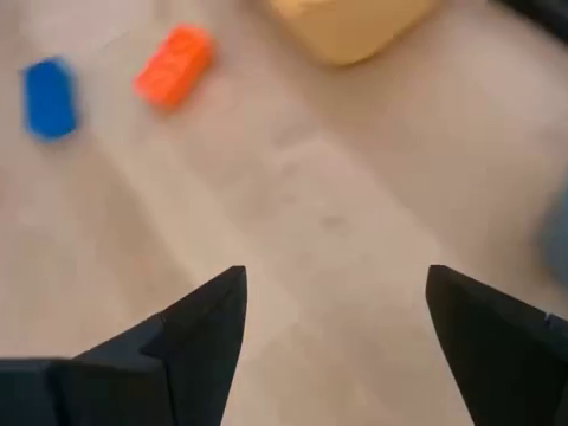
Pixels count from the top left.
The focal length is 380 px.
Input: If this image were shown on a transparent display and viewed from its back, is the blue block at (x=50, y=94) to the left or right of the orange-red block at (x=165, y=82)? Return JSON.
Output: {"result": "right"}
Input: Consider two statements: the blue block at (x=50, y=94) is to the right of the orange-red block at (x=165, y=82), and the blue block at (x=50, y=94) is to the left of the orange-red block at (x=165, y=82). Which statement fails, the first claim or the second claim? Return JSON.
Output: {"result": "the first claim"}
